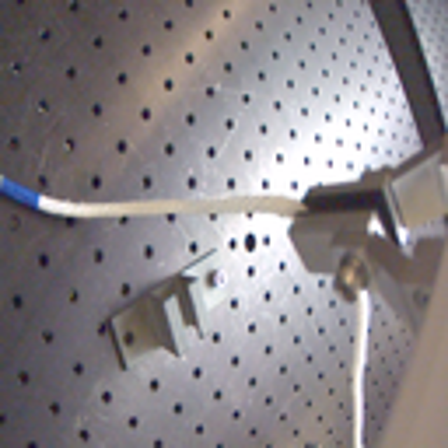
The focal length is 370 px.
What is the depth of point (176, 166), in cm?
25.1
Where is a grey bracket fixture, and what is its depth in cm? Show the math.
Location: (162, 316)
Endpoints: (119, 352), (224, 283)
Size in pixels = √((224 − 119)² + (352 − 283)²) = 126 px
Real size ≈ 8.3 cm
Depth = focal length × real size / size in pixels = 370 × 8.3 / 126 = 24.4 cm
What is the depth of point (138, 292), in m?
0.234
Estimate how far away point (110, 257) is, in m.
0.223
